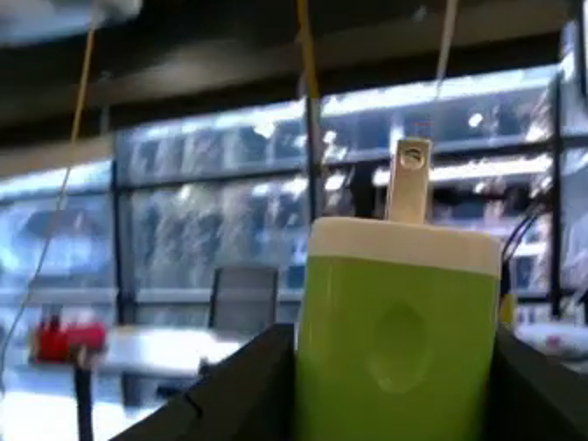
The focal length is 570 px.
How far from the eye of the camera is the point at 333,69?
11.015ft

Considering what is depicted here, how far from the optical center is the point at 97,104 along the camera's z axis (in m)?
4.03

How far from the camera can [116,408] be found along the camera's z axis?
4044 millimetres

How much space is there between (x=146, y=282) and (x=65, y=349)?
167.5cm

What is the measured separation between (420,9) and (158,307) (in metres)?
2.57

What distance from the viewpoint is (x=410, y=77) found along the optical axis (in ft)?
10.68

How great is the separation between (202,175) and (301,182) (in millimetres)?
732

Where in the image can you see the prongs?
(410, 184)

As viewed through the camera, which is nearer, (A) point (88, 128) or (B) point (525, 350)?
(B) point (525, 350)

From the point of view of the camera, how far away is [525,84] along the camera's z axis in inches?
118.24

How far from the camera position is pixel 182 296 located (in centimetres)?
393.8

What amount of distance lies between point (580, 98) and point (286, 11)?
174.5 cm

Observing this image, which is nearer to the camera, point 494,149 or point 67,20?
point 494,149

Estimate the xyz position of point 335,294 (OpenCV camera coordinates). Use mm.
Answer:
(7, 12, 89)

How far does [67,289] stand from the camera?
14.245ft

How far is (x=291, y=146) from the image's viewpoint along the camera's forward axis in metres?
3.61

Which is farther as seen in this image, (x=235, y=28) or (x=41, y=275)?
(x=41, y=275)

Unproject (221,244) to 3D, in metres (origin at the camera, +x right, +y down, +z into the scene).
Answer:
(-0.481, 0.162, 3.839)
